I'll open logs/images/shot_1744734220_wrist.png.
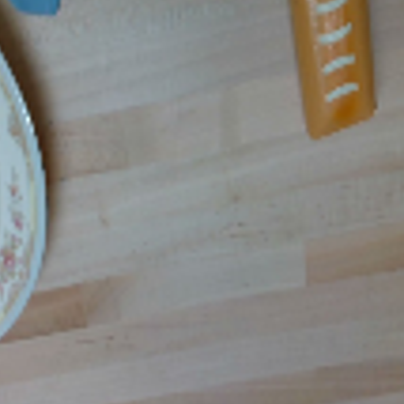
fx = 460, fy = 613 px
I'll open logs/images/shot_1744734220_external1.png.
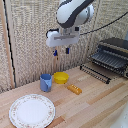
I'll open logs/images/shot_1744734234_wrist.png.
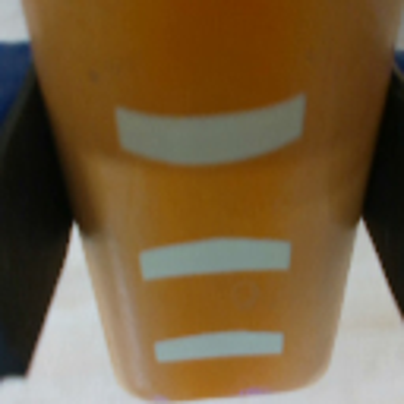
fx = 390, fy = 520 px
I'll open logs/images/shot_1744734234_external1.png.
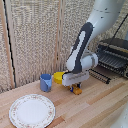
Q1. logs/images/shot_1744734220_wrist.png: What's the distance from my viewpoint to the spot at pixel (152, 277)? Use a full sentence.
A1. The z-distance from the camera to the spot at pixel (152, 277) is 403 millimeters.

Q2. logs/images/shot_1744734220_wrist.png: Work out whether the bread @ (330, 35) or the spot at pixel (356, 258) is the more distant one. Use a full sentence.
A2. When the bread @ (330, 35) and the spot at pixel (356, 258) are compared by camera distance, the farther is the spot at pixel (356, 258).

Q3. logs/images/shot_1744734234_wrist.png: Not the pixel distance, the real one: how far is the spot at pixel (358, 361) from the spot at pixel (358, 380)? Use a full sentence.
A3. The spot at pixel (358, 361) and the spot at pixel (358, 380) are 7 millimeters apart.

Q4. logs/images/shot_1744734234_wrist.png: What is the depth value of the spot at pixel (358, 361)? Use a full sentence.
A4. The spot at pixel (358, 361) appears at a camera distance of 137 millimeters.

